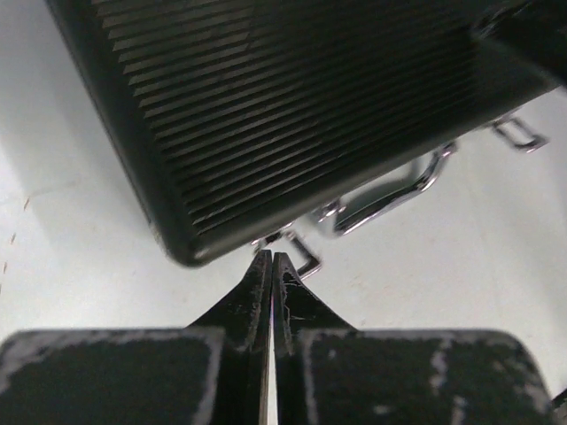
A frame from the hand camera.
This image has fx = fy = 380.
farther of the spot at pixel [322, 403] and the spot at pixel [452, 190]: The spot at pixel [452, 190].
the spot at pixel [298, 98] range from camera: 191 mm.
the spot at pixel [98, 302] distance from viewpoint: 212 mm.
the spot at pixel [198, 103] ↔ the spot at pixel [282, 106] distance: 41 mm.
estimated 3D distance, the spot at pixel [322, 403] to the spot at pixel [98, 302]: 214 mm.
